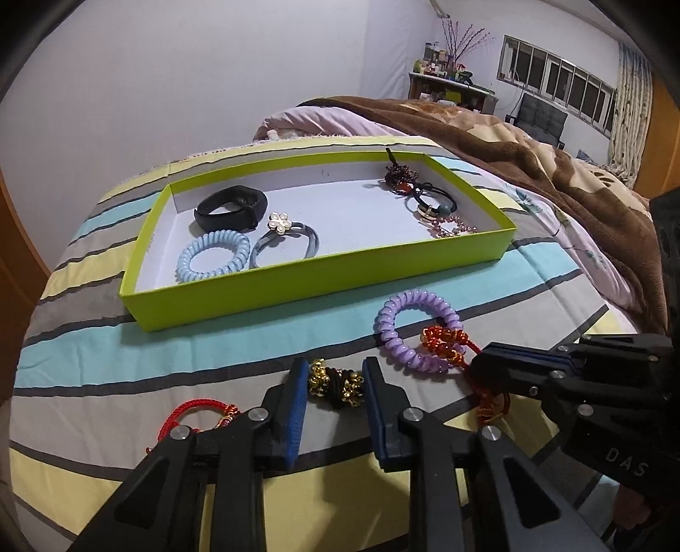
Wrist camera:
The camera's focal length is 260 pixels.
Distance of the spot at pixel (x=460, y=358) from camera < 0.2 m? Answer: yes
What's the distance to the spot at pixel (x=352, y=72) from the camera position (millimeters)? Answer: roughly 1269 mm
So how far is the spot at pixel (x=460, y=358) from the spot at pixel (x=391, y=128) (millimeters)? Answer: roughly 616 mm
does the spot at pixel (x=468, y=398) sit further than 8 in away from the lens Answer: no
